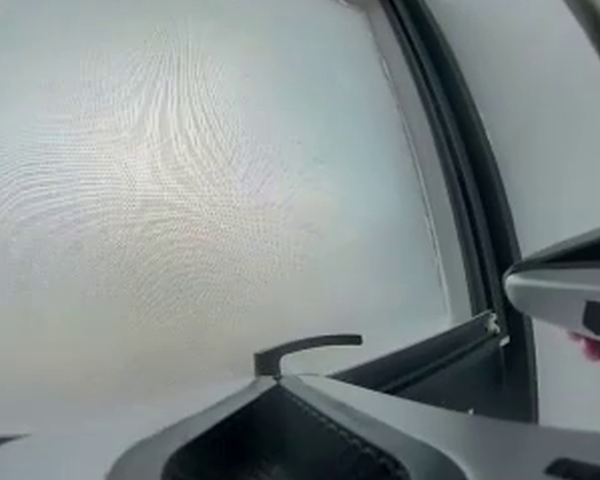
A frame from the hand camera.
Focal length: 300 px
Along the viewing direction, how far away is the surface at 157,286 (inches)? Roughly 11.3 inches.
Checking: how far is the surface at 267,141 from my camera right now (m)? The surface at 267,141 sits about 0.399 meters away.
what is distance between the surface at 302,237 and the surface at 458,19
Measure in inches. The distance is about 24.6 inches.
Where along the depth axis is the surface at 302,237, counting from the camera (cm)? Estimated at 39.3 centimeters.
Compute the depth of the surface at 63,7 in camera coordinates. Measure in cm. The camera is 27.6 centimeters from the surface at 63,7.
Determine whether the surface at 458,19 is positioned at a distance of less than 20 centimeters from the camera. No
